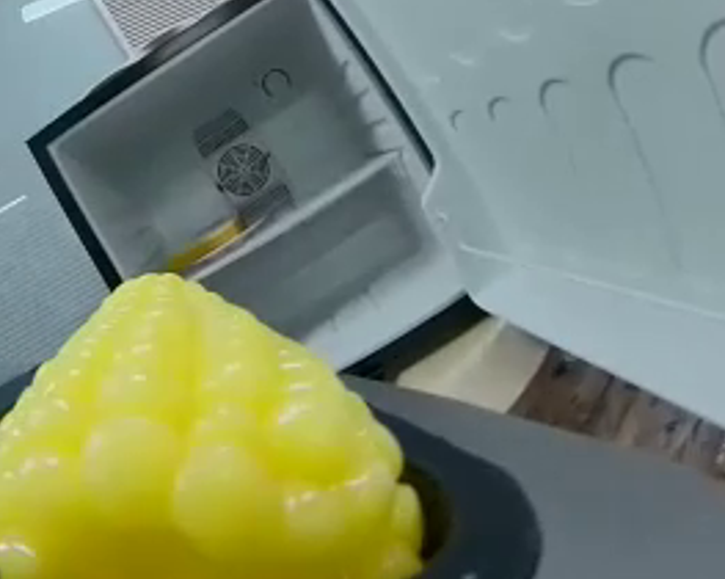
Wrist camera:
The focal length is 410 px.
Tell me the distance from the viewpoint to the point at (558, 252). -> 36.6 centimetres
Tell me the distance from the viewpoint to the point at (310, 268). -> 69.6 centimetres
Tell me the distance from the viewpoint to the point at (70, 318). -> 124.1 centimetres
